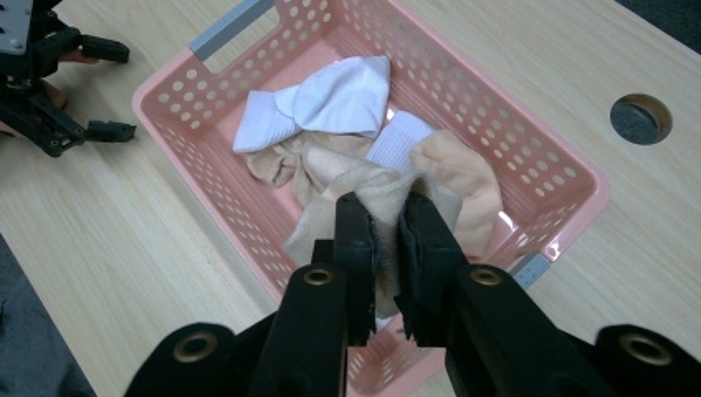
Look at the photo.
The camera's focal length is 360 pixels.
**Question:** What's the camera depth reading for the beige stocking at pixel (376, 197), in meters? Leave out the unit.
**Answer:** 0.102

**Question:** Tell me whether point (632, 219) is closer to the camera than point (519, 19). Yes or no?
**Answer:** yes

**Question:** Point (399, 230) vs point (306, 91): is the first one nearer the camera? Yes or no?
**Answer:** yes

